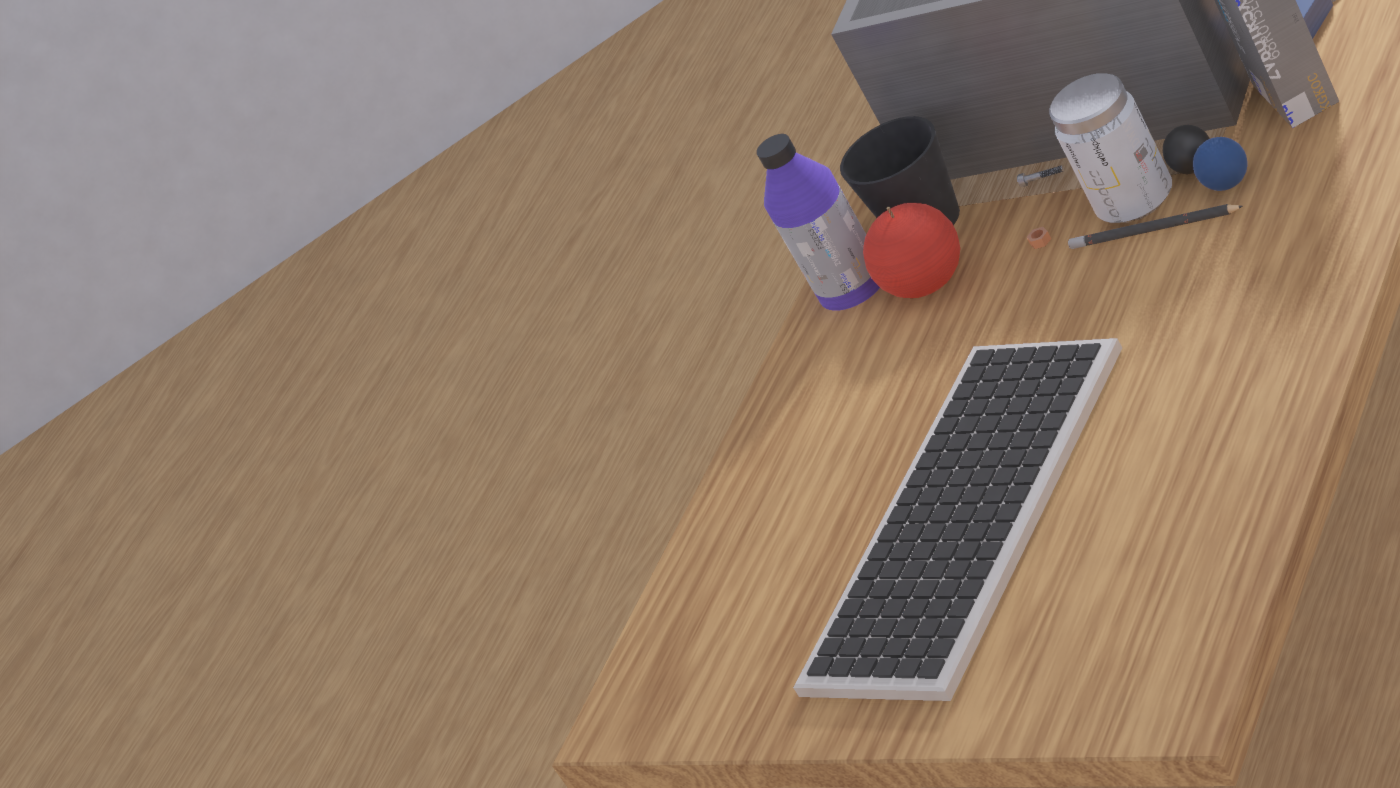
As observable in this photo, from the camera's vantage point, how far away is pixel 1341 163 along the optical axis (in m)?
2.371

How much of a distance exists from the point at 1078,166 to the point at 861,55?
0.235 m

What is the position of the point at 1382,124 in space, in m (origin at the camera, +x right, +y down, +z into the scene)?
(0.537, -0.212, 2.384)

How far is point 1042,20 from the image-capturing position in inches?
97.01

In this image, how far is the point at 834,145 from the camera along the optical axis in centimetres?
448.1

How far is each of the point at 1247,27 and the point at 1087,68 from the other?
0.154m

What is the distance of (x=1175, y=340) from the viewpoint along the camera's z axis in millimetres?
2302

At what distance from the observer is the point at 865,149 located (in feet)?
8.448

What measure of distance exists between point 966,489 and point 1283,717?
105.4 centimetres

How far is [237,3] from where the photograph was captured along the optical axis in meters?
4.819

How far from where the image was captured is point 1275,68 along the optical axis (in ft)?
7.890

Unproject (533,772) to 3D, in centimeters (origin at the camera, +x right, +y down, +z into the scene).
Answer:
(-20.3, 46.2, 370.4)

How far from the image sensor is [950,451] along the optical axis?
7.560 ft

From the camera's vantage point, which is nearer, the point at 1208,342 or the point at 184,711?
the point at 1208,342

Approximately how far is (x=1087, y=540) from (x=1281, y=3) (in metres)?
0.491

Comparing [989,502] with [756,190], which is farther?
[756,190]

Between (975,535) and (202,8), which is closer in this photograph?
(975,535)
